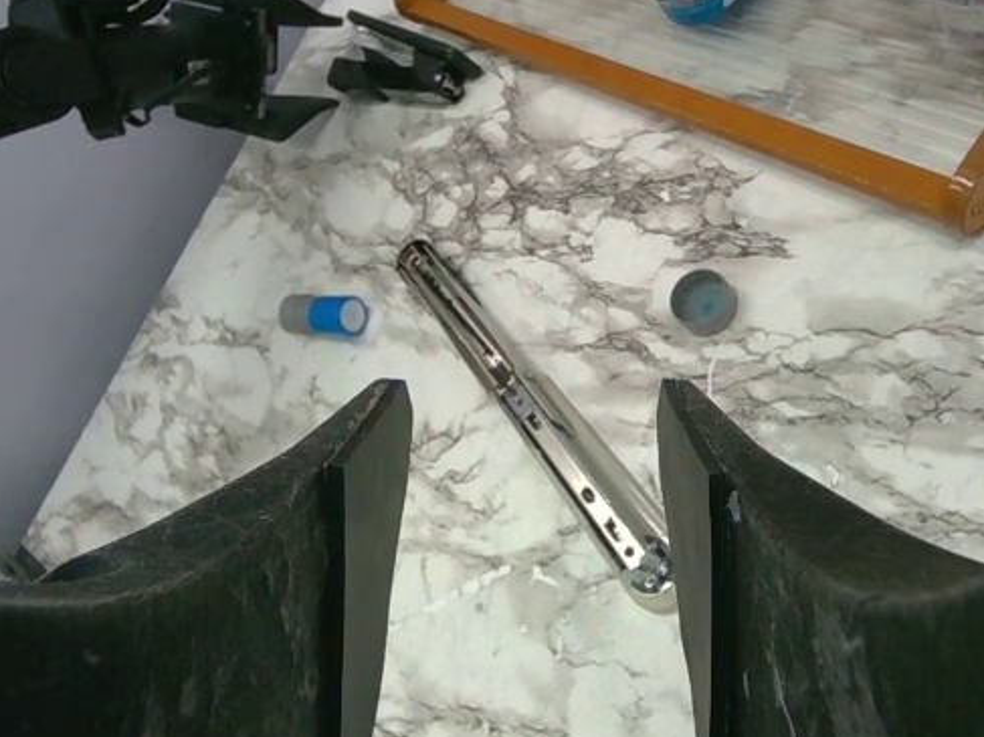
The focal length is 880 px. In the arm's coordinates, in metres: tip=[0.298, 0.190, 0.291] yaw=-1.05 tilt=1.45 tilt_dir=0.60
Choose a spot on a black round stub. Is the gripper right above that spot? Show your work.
Black round stub: pixel (704, 295)
Going straight down, the gripper lands at: (906, 644)
Error right in the picture ≈ -0.067 m
Error up in the picture ≈ 0.179 m
Picture right, in the arm's axes = (cos(yaw), sin(yaw)) = (cos(-1.05), sin(-1.05)) = (0.498, -0.867)
Picture up, in the arm's axes = (-sin(yaw), cos(yaw)) = (0.867, 0.498)
Move = error right × picture right + error up × picture up = -0.067 × (0.498, -0.867) + 0.179 × (0.867, 0.498) = (0.122, 0.147) m
Target = tip + move = (0.298, 0.190) + (0.122, 0.147) = (0.420, 0.337) m
Length of the move = √(0.122² + 0.147²) = 0.191 m
Lined up (within 0.02 m)? 0.191 ≥ 0.02, so no
